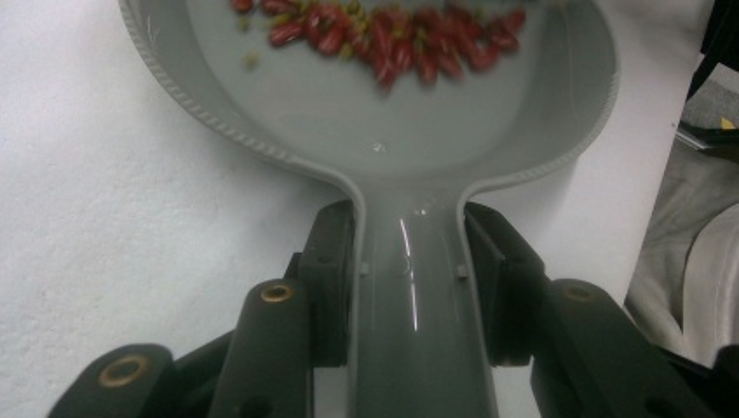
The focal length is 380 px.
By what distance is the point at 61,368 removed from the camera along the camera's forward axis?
0.095 metres

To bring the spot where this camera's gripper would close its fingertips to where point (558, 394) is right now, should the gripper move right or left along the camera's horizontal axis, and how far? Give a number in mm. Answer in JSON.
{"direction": "right", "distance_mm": 21}

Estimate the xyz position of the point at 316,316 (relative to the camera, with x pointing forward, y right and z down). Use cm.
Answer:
(7.2, -1.0, 2.0)

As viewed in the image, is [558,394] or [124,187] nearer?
[558,394]

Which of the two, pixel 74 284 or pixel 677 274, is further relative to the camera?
pixel 677 274

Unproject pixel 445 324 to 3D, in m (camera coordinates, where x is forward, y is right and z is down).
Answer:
(0.075, 0.015, 0.023)

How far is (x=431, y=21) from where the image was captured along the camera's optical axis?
169 millimetres

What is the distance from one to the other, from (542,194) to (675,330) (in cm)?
18.0

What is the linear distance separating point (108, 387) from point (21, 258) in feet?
0.268

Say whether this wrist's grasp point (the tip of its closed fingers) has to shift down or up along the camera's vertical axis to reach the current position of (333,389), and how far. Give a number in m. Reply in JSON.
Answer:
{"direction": "down", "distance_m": 0.035}

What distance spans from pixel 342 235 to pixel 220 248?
0.168 feet

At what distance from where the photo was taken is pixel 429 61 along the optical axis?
155 mm

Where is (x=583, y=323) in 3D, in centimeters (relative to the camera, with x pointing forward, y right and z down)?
(6.0, 3.4, 1.8)

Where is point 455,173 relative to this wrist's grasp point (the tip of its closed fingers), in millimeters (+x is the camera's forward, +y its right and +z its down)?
(8, 18, -19)

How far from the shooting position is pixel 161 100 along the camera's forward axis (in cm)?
12.4

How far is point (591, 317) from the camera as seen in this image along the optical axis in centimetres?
6.1

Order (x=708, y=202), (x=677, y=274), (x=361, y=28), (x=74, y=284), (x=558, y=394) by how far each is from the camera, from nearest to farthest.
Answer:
(x=558, y=394) → (x=74, y=284) → (x=361, y=28) → (x=677, y=274) → (x=708, y=202)

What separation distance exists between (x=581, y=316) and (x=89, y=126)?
0.148m

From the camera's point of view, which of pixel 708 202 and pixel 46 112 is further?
pixel 708 202

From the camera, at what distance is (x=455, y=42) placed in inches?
6.45

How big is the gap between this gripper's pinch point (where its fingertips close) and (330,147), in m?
0.037

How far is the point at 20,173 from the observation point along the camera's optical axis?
113 millimetres

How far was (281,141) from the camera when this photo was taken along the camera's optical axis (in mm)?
119

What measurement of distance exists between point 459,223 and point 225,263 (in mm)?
70

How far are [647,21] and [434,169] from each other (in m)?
0.184

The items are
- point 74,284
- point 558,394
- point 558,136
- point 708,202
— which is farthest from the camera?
point 708,202

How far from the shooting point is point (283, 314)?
0.063m
